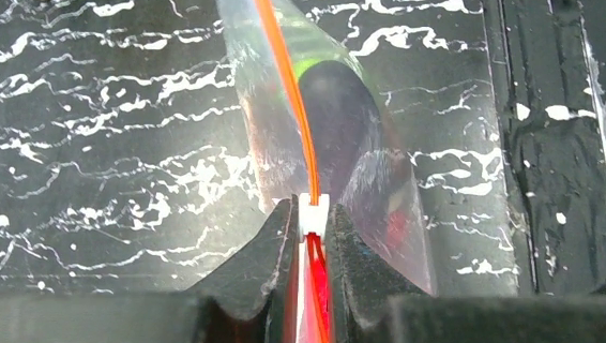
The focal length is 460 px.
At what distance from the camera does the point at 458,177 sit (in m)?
0.386

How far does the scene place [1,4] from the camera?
1.900ft

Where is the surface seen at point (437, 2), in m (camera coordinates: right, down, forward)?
(0.128, -0.160, 0.427)

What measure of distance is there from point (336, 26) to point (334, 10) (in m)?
0.019

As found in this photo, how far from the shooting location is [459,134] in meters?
0.394

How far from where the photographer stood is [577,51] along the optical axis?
1.260 feet

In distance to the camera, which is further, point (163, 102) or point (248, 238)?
point (163, 102)

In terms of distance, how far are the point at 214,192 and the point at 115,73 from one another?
187 mm

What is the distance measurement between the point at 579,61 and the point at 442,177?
6.07 inches

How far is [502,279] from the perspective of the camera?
14.13 inches

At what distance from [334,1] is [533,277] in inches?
12.18

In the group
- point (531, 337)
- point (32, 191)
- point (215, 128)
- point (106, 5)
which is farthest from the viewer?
point (106, 5)

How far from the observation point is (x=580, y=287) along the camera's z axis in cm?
34.5

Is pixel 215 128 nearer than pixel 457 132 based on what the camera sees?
No

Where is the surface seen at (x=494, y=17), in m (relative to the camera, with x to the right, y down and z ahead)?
(0.174, -0.140, 0.409)

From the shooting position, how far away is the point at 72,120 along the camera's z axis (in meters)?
0.506

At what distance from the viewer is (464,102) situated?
399 mm

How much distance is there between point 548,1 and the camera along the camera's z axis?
400mm

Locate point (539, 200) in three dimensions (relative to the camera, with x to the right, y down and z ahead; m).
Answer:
(0.191, 0.024, 0.367)

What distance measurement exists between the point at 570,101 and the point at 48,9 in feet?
1.889

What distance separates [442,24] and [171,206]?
1.011ft

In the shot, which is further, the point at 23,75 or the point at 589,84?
the point at 23,75

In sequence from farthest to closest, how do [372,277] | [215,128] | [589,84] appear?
[215,128] > [589,84] > [372,277]
